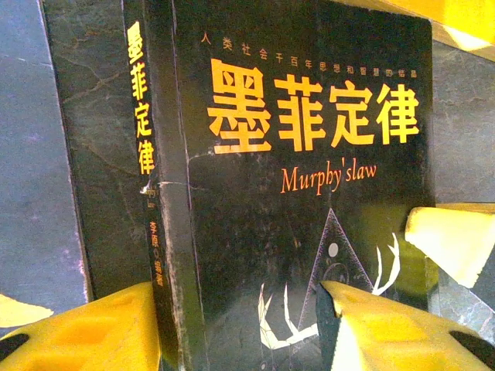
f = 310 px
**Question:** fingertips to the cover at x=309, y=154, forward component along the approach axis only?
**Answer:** Around 1.5 in to go.

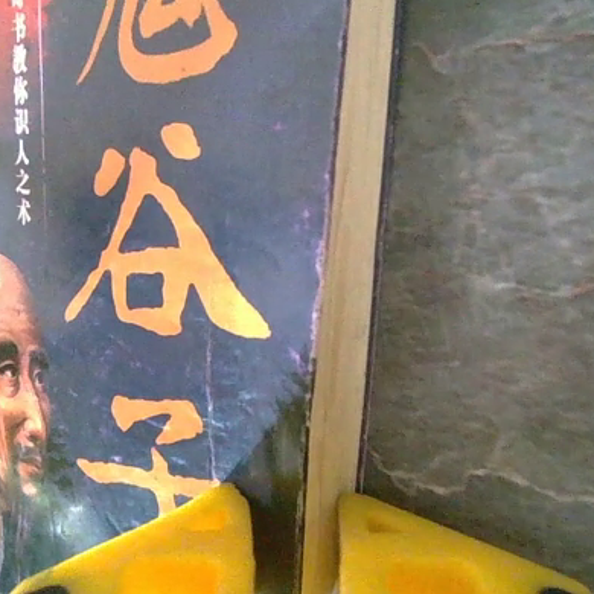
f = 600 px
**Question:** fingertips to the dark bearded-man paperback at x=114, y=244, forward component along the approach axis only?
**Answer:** Around 1.1 in to go.

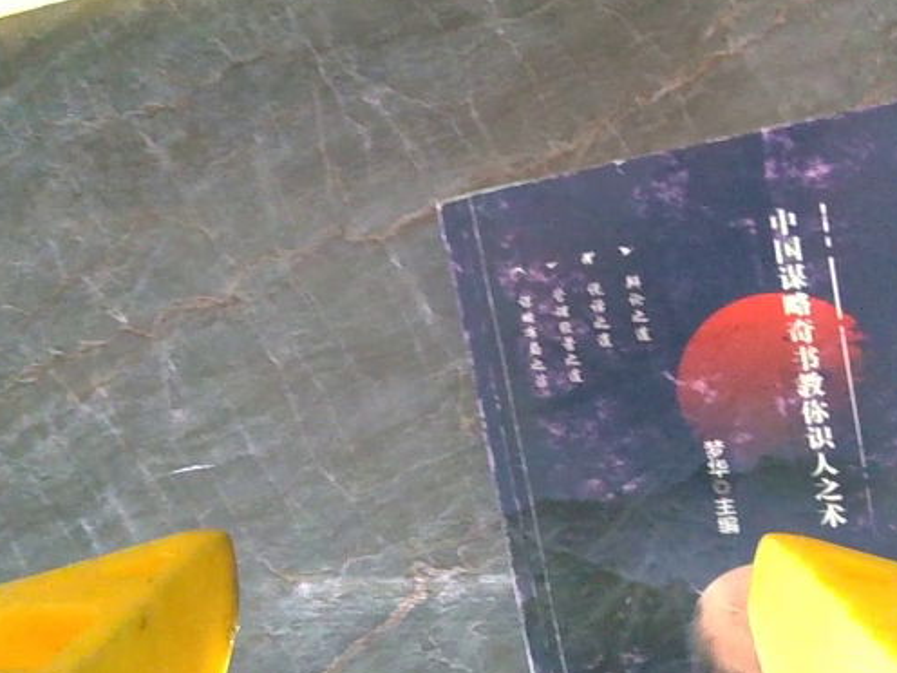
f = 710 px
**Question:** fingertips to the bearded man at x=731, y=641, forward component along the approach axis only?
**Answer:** Around 1.5 in to go.

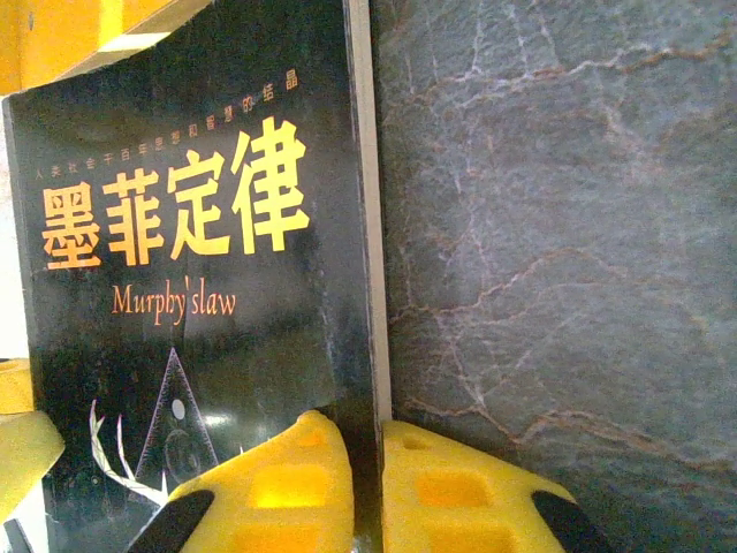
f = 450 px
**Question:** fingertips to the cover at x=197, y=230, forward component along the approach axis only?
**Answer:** Around 1.3 in to go.

